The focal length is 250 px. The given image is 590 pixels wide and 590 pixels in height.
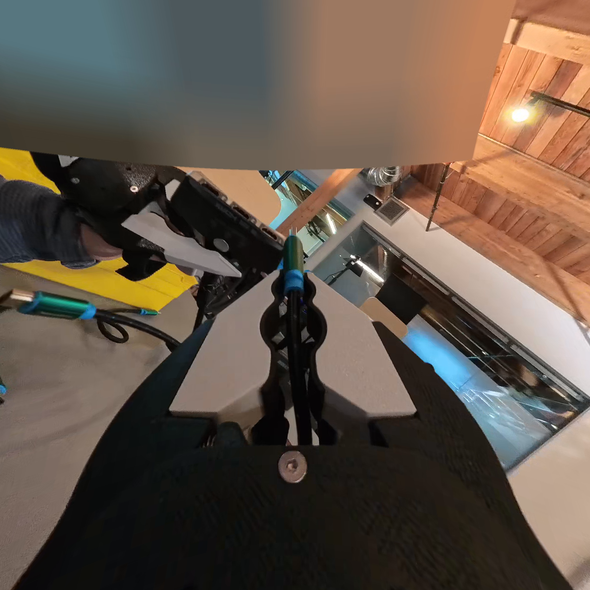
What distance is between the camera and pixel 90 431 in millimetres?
248

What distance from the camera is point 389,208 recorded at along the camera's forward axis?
4.178 meters

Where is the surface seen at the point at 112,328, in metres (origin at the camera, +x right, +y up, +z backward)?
(-0.274, -0.050, -0.371)

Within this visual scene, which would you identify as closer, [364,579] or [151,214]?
[364,579]

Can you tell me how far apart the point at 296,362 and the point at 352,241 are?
4571mm

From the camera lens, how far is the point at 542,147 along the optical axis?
2342 millimetres

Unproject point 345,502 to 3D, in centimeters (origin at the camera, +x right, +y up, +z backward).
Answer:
(0.9, -3.8, -4.5)

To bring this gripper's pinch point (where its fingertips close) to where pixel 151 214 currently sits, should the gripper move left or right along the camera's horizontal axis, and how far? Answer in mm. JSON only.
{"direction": "left", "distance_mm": 121}

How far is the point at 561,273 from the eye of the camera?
3146mm

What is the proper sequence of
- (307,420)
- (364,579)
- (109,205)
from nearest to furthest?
(364,579) → (307,420) → (109,205)

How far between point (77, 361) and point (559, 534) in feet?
15.448

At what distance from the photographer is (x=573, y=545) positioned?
104.39 inches

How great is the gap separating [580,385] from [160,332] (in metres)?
4.503

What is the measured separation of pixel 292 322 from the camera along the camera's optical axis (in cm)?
11.1

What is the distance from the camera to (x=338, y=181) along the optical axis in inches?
124.17

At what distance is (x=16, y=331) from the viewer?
26.2 cm

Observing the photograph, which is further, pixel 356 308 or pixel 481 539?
pixel 356 308

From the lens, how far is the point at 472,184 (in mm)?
3277

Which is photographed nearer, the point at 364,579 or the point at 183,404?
the point at 364,579

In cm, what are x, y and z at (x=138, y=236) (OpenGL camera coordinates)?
(-12.6, 4.7, -20.0)

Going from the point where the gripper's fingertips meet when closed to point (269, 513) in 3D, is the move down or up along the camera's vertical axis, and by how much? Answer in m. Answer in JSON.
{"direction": "down", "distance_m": 0.052}

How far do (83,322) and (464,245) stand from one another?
14.601 feet

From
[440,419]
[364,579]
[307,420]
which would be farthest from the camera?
[307,420]

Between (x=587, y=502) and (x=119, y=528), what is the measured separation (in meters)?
4.712

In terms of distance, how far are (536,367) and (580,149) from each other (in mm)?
2457

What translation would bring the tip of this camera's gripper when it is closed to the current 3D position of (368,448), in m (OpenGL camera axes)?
(0.016, -0.046, 0.100)

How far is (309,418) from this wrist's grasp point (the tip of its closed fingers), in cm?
8.4
